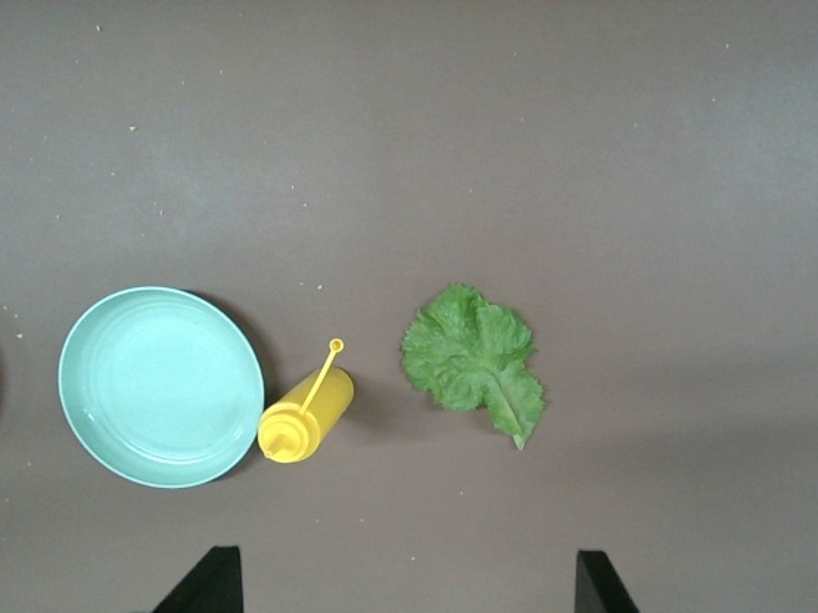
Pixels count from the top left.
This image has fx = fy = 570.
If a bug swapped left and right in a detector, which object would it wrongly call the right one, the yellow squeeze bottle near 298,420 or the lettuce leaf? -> the yellow squeeze bottle
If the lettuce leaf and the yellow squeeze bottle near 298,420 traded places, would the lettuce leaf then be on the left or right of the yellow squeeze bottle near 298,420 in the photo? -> left
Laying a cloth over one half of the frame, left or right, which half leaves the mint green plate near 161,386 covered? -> left
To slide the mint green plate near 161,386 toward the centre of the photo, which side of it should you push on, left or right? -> left
